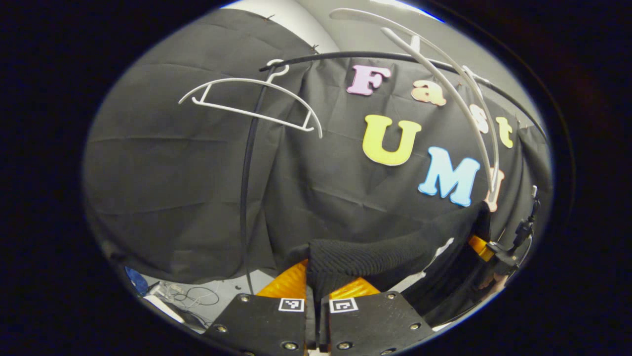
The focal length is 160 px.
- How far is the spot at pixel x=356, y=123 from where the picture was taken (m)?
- 0.775 m.
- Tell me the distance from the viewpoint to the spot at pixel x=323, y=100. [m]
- 0.857 m.
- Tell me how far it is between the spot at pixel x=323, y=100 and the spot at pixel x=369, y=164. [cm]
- 53.8 cm.
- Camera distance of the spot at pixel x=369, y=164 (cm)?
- 75.4 cm.
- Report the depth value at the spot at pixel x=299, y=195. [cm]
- 94.9 cm.
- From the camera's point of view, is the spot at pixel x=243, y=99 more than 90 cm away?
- No.
